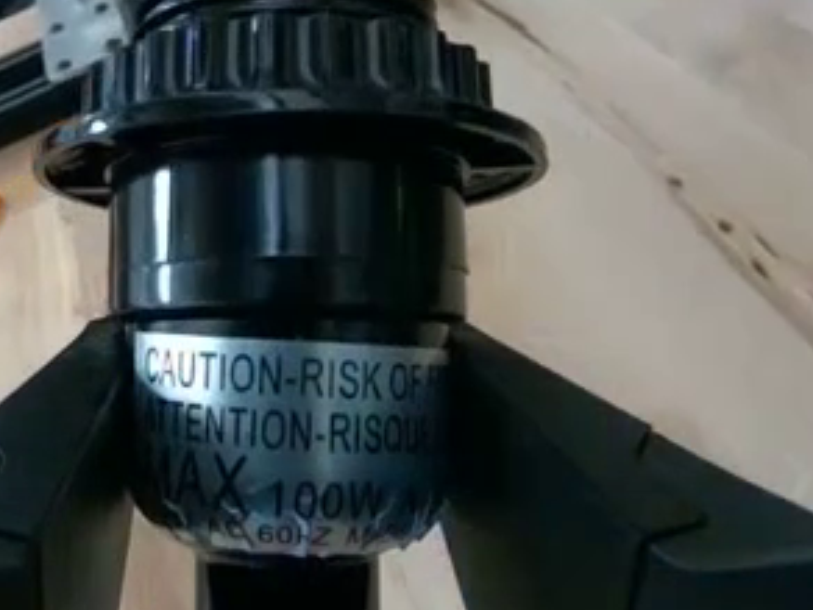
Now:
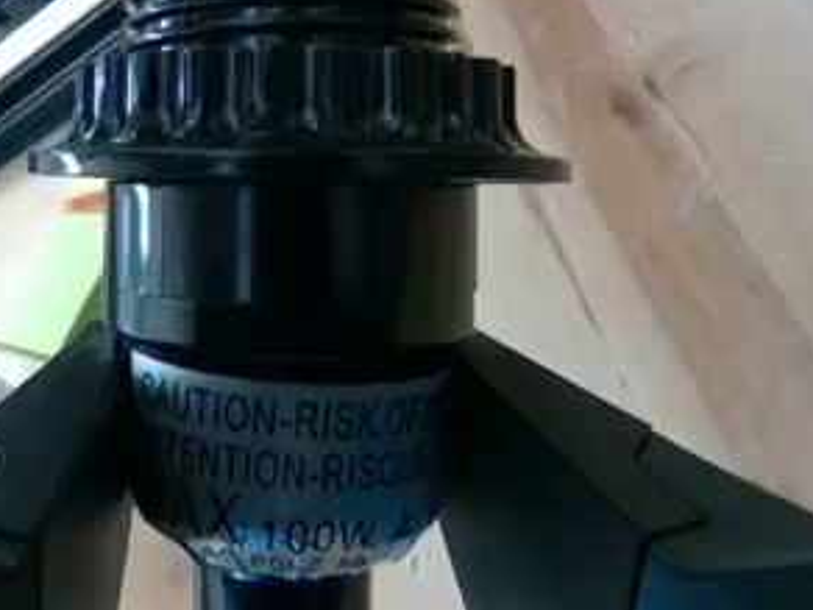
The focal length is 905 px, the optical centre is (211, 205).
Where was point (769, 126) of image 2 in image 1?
[528, 310]
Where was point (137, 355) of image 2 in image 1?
on the gripper
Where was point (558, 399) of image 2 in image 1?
on the gripper
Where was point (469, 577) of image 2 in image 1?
on the gripper
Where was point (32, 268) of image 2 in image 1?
out of view
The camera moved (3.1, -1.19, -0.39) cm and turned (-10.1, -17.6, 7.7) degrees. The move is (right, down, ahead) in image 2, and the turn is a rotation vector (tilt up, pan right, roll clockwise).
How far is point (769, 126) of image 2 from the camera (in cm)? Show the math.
In image 1: (528, 310)
Lens distortion: small
Without the rotation = (528, 310) rotated by (10.1, 17.6, -7.7) degrees = (892, 81)
Parallax in x = 892 - 769 = 123 px
Pixels from centre = 892 - 211 = 681 px
Depth = (focal length * move right - pixels from centre * move ahead) / parallax = (905 * 3.1 - 681 * (-0.39)) / 123 = (2805.5 - (-265.59)) / 123 = 3071.09 / 123 = 25.0 cm
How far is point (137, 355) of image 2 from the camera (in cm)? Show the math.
In image 1: it moves with the camera, so can't triangulate
Depth: about 8.9 cm
